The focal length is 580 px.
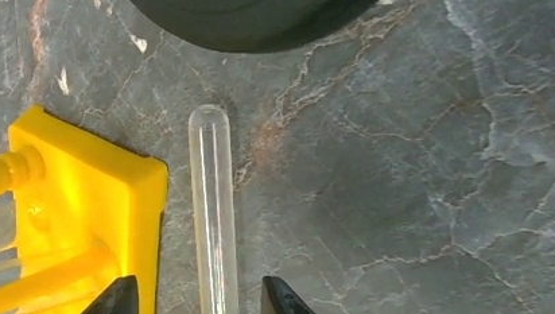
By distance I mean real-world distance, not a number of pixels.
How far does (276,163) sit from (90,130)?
0.282 ft

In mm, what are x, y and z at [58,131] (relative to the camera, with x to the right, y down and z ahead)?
(-85, -10, 218)

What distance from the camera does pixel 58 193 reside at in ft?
0.712

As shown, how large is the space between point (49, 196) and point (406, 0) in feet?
0.499

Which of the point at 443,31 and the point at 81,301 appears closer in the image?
the point at 443,31

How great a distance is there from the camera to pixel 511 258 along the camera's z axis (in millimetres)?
139

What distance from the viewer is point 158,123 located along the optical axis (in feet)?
0.644

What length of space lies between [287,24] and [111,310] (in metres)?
0.077

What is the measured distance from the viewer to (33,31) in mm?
225

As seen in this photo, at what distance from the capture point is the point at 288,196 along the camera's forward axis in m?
0.171

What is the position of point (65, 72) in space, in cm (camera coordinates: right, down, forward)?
(-8.1, -3.2, 21.9)

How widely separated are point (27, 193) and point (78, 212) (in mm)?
31

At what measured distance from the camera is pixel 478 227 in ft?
0.466

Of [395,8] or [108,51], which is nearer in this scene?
[395,8]

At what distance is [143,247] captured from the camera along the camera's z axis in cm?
20.4

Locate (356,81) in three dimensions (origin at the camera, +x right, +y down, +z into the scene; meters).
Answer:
(0.019, -0.018, 0.152)

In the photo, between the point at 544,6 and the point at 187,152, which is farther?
the point at 187,152

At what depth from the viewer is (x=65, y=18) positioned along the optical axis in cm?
21.2

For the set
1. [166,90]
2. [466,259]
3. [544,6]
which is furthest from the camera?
[166,90]

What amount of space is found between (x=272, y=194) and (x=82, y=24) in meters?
0.095

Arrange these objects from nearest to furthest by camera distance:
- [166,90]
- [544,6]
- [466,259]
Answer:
1. [544,6]
2. [466,259]
3. [166,90]

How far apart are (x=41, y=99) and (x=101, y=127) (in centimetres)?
3.8

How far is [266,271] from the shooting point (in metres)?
0.184
